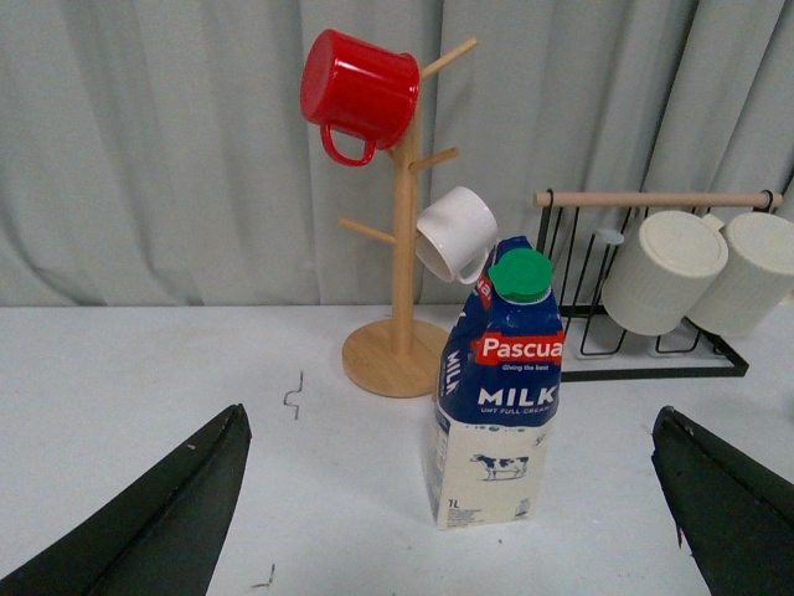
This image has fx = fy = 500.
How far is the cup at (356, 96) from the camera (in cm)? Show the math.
True span ≈ 8.4 cm
Edges: (336, 160), (373, 46)
Span in the image = √((373 - 336)² + (160 - 46)²) = 120 px
Distance = focal length · true span / span in the image = 500 · 8.4 / 120 = 35.0 cm
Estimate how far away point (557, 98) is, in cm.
48.4
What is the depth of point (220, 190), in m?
0.510
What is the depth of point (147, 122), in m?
0.480
